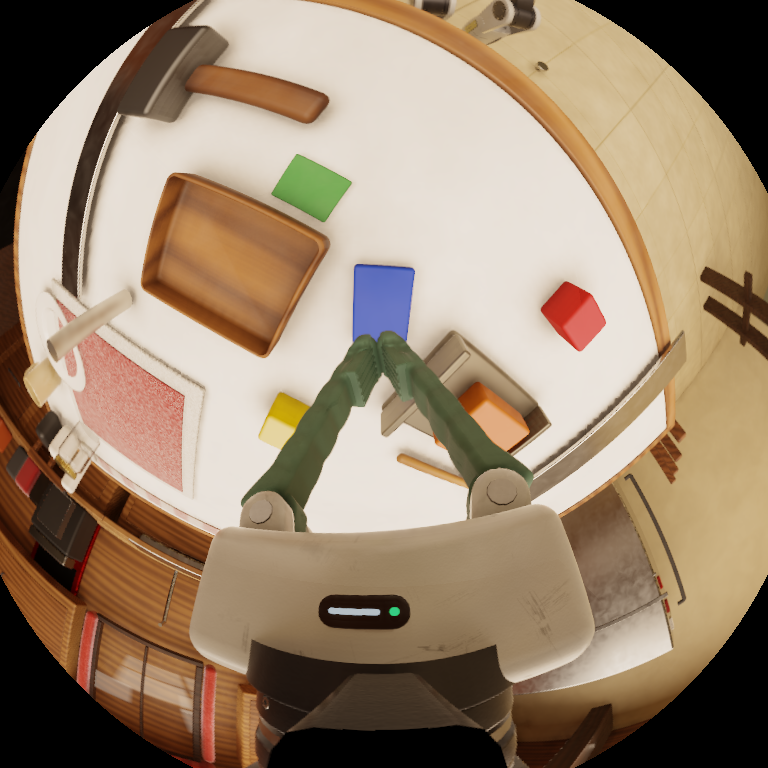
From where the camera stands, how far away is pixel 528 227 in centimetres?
19.2

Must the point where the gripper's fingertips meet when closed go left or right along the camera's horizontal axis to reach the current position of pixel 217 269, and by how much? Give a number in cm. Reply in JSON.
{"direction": "left", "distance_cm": 16.4}

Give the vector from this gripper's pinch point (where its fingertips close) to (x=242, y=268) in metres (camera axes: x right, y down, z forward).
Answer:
(-0.134, -0.091, 0.032)

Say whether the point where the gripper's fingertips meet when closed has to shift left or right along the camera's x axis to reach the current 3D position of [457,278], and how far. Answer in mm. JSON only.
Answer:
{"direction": "right", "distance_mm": 74}

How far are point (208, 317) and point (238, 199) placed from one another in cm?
12.5

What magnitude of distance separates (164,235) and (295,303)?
17.7 cm

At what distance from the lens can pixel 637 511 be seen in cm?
147.2

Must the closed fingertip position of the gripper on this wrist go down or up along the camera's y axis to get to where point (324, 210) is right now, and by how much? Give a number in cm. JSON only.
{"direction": "up", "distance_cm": 12.8}

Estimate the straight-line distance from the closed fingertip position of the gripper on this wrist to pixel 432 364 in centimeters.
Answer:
9.4

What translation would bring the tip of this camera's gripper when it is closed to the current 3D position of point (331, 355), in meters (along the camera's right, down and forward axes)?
(-0.054, -0.010, 0.101)

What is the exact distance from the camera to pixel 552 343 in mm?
268

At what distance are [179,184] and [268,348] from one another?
201 millimetres

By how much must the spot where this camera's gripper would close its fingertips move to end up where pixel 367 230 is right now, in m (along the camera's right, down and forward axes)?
(-0.012, -0.114, 0.025)

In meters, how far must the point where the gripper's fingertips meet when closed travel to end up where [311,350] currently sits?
0.123

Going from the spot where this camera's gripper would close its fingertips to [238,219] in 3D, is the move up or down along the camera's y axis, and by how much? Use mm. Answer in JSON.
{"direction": "up", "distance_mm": 131}

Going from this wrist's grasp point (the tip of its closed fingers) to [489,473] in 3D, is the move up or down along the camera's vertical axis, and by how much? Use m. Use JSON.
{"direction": "down", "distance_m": 0.049}

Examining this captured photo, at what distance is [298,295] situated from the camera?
202mm

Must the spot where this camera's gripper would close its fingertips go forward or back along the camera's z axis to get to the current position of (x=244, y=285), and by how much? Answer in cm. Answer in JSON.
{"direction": "forward", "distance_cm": 4.2}

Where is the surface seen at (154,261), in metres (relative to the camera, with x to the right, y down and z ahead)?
(-0.245, -0.131, 0.175)

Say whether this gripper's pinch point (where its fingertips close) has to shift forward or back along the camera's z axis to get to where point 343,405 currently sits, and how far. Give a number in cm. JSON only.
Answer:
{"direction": "back", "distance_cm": 4.3}
